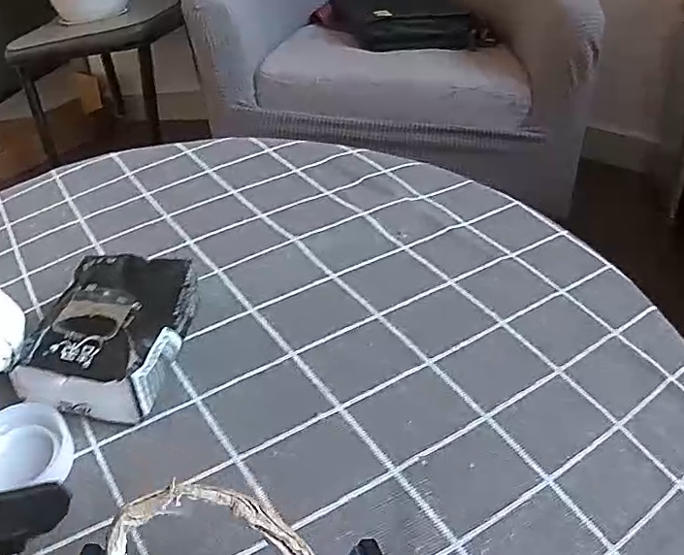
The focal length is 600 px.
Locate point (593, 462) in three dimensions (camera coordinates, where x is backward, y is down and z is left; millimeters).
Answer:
(-185, 58, -88)

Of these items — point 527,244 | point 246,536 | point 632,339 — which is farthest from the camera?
point 527,244

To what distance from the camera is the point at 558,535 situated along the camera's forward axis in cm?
16.3

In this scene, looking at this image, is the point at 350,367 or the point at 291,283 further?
the point at 291,283

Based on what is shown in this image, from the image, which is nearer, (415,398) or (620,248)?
(415,398)

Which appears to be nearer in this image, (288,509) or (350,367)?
(288,509)

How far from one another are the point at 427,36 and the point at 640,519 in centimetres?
107.0

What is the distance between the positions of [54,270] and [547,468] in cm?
24.2

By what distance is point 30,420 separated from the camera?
190mm

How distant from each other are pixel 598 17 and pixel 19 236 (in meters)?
0.884

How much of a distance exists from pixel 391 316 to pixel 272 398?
63 millimetres

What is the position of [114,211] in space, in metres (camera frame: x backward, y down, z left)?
(-0.319, -0.041, 0.126)

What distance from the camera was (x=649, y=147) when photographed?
1.496 meters

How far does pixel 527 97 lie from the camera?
3.134 feet

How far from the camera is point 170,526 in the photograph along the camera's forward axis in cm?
16.5

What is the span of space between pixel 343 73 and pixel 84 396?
2.946 feet

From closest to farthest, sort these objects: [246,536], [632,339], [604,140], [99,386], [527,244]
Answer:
[246,536] < [99,386] < [632,339] < [527,244] < [604,140]

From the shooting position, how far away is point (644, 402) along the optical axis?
20.7 centimetres

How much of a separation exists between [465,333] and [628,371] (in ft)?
0.230

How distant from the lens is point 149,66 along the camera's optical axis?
1233 mm

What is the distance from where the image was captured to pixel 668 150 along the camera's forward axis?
1.354m

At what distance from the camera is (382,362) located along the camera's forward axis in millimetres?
222

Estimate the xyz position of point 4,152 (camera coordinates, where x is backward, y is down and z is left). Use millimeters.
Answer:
(-1571, -422, 985)
